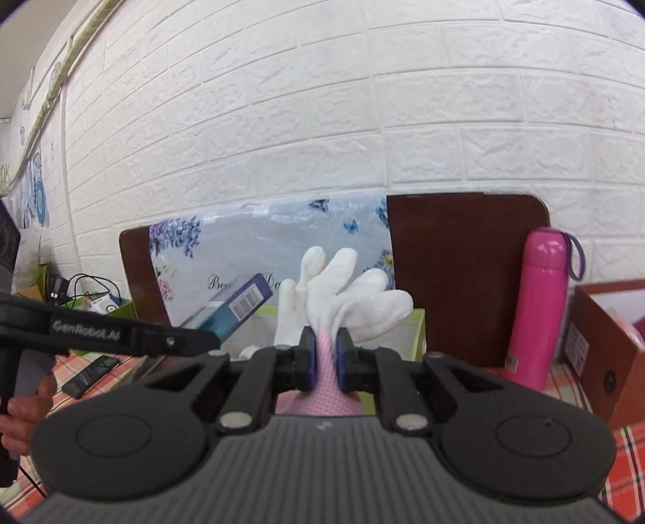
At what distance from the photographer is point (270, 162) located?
1.452 ft

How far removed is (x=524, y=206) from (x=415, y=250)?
0.158 meters

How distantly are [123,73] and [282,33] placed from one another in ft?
1.565

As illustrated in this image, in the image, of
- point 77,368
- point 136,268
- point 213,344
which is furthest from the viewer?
point 136,268

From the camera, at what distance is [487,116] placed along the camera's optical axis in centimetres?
31.2

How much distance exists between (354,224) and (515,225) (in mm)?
212

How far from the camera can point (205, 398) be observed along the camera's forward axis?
0.219ft

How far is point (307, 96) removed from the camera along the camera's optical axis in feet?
1.283

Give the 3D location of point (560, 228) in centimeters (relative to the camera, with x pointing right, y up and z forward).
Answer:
(32.0, 4.4, 30.9)

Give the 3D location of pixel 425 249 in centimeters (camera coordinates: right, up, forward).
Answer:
(13.1, 1.5, 36.9)

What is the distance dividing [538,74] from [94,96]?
1.033 m

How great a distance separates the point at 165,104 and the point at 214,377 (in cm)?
61.9

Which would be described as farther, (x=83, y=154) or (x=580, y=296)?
(x=83, y=154)

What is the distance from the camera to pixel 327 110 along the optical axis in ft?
1.274

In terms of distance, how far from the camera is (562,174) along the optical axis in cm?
29.1

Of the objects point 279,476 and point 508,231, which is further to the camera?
point 508,231

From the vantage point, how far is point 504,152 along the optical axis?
31.7 cm

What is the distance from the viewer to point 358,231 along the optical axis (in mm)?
396

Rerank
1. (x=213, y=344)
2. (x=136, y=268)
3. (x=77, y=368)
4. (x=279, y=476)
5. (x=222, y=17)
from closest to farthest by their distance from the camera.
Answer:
1. (x=279, y=476)
2. (x=213, y=344)
3. (x=222, y=17)
4. (x=77, y=368)
5. (x=136, y=268)

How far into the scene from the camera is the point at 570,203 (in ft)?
0.970

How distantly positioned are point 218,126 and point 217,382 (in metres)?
0.489

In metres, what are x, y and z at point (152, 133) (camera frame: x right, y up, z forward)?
(-0.361, 0.270, 0.521)

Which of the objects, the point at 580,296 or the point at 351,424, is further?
the point at 580,296
